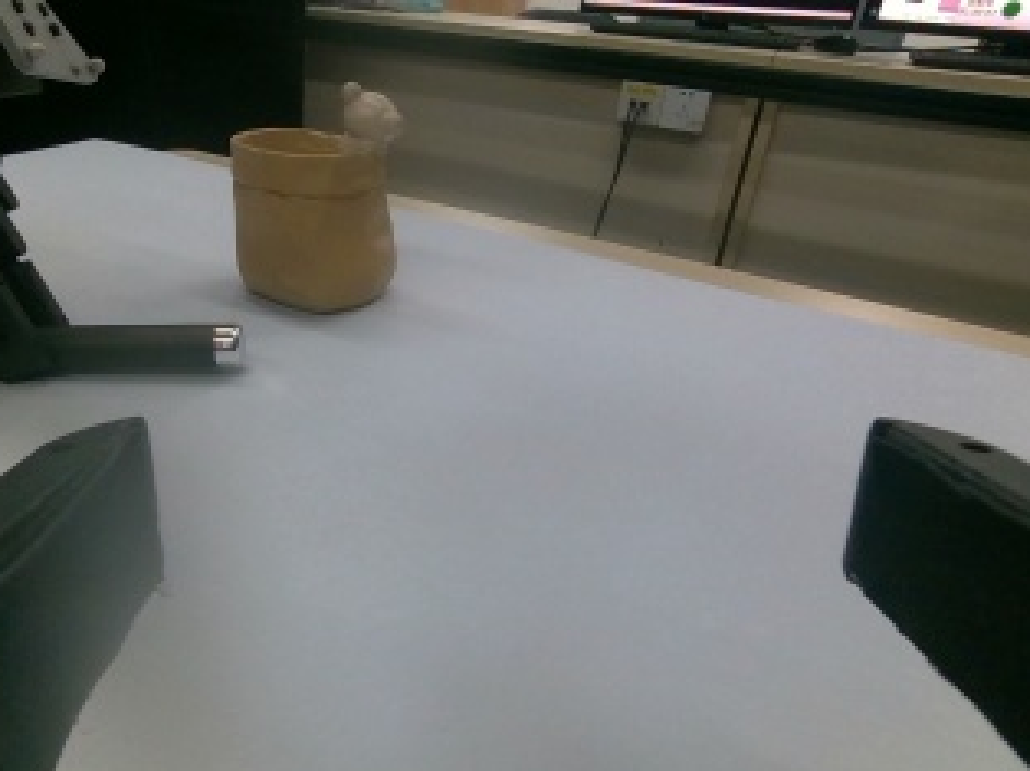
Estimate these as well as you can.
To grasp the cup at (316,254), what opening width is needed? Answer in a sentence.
My estimate is 7.6 cm.
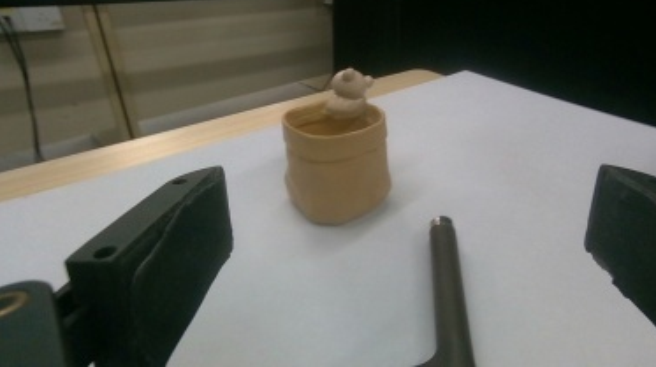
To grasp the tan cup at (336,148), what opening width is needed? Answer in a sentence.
My estimate is 7.2 cm.
